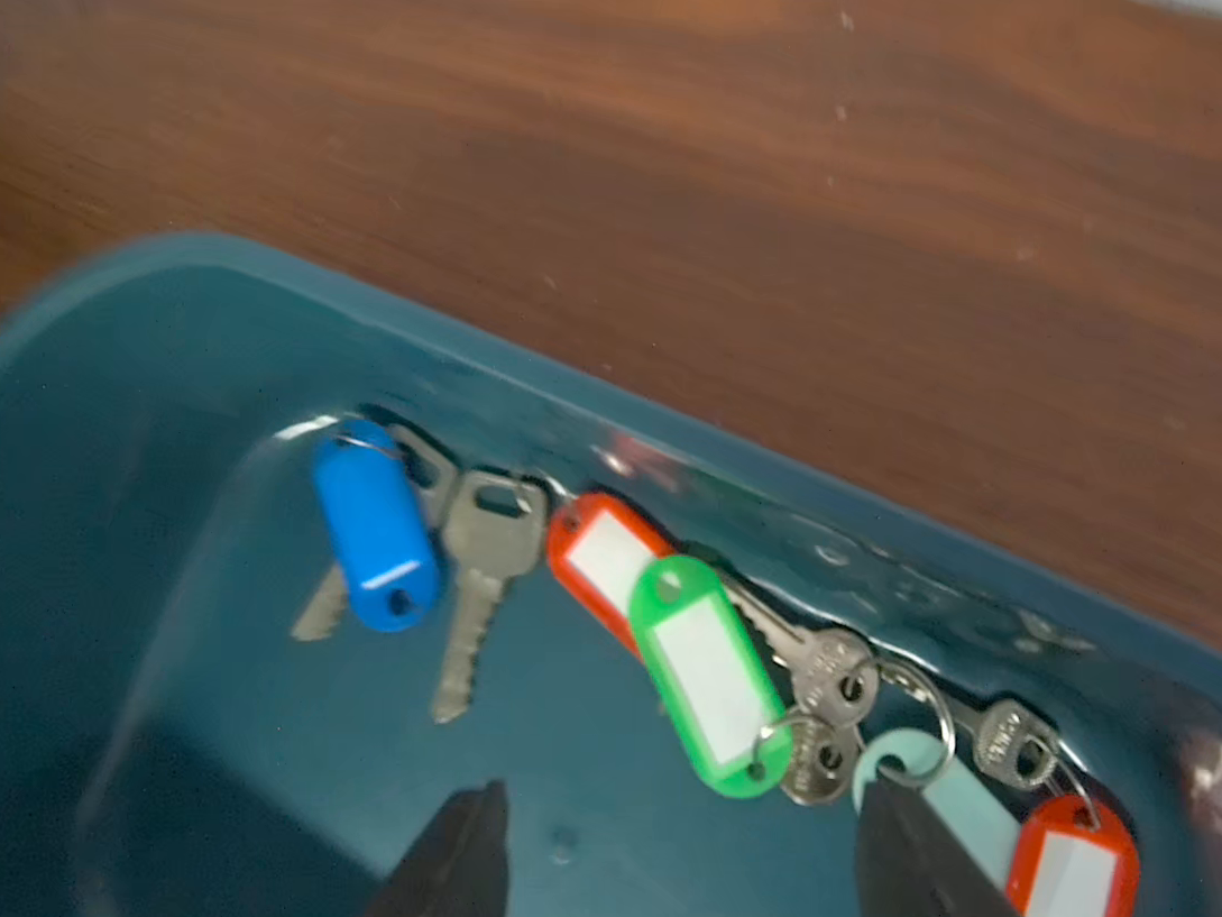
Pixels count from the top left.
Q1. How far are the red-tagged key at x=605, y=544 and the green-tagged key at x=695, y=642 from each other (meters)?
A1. The distance of the red-tagged key at x=605, y=544 from the green-tagged key at x=695, y=642 is about 0.029m.

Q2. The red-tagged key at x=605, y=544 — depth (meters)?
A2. The camera is separated from the red-tagged key at x=605, y=544 by 0.174m.

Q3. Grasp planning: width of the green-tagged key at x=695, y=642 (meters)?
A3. For the green-tagged key at x=695, y=642, the width is 0.022m.

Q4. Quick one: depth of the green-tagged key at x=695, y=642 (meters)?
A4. The distance from the camera to the green-tagged key at x=695, y=642 is 0.164m.

